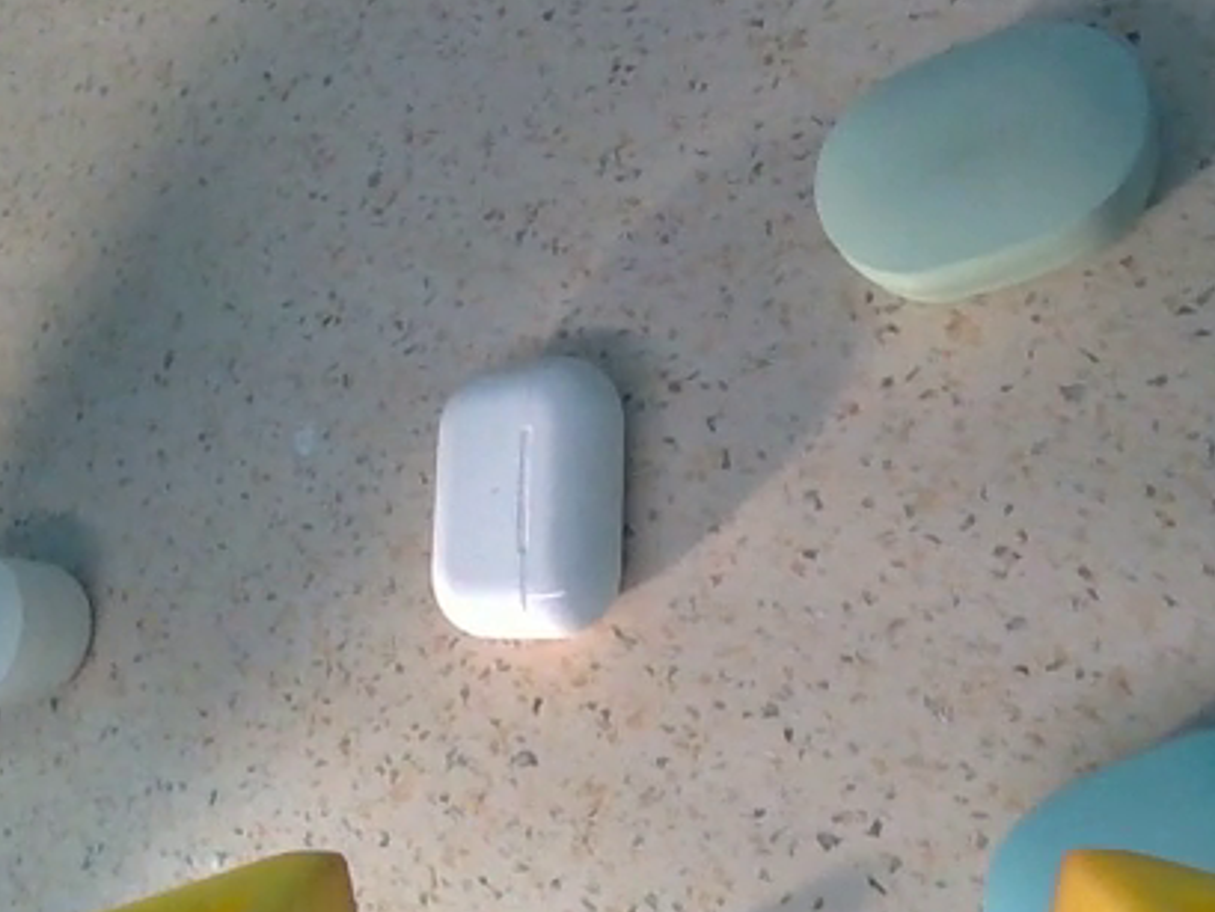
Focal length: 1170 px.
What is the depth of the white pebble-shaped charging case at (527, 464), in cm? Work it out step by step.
True span: about 5.7 cm
Edges: (527, 366), (527, 637)
Span in the image = 637 - 366 = 271 px
Distance = focal length * true span / span in the image = 1170 * 5.7 / 271 = 24.6 cm
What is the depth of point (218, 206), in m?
0.335
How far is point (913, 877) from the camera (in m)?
0.211
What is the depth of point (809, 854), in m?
0.221
